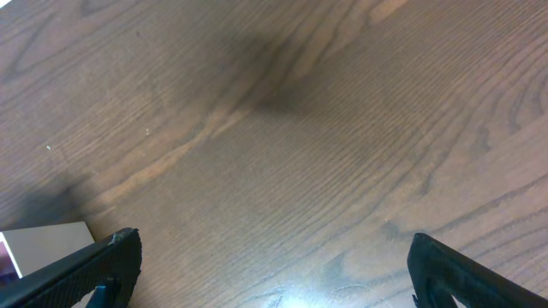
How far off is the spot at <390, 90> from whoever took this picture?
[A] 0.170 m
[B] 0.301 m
B

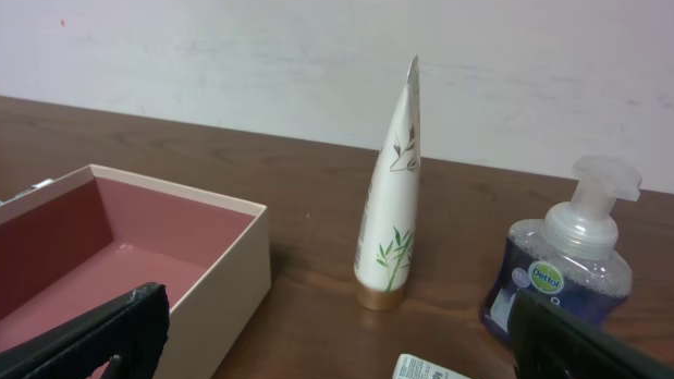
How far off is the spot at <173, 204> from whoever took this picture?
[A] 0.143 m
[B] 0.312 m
B

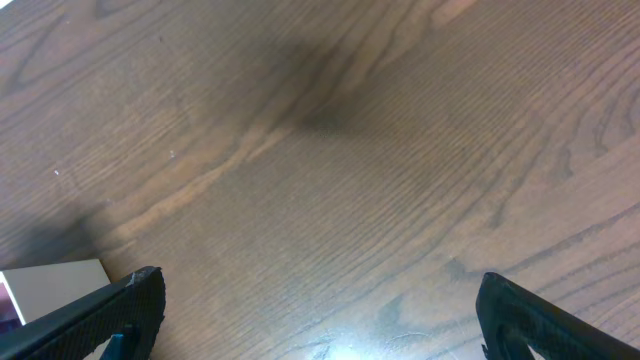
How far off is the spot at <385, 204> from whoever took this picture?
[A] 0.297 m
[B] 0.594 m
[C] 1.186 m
A

